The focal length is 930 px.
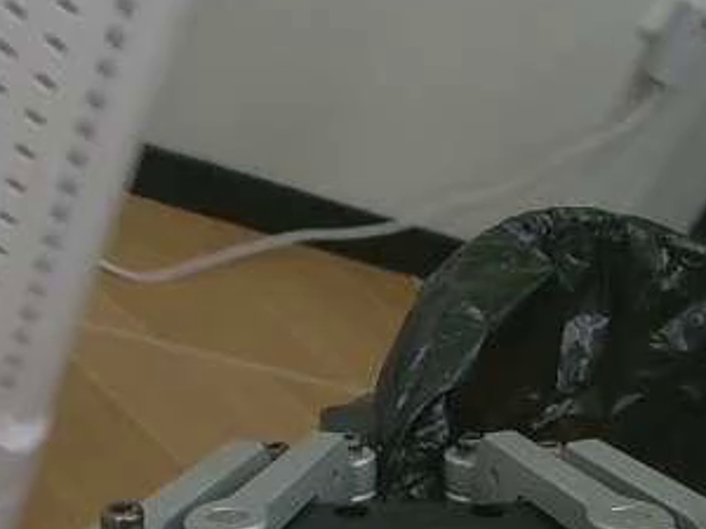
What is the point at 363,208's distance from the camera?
1.068m

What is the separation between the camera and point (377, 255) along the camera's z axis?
1072 mm

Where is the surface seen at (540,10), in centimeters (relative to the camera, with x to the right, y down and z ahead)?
(19.3, -26.3, 95.1)

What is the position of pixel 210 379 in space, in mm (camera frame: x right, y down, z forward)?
(-121, 97, 795)

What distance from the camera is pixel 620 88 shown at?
0.987 metres

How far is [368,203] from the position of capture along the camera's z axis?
41.99 inches

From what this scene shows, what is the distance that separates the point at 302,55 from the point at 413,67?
0.387 feet

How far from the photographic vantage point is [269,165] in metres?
1.050

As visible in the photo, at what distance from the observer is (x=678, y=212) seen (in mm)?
1053

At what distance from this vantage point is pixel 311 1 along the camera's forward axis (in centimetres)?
95.3

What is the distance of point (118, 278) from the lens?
874 mm

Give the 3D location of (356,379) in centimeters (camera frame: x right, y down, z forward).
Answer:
(0.3, 10.6, 87.1)

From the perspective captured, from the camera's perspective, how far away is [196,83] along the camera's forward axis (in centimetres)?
99.9
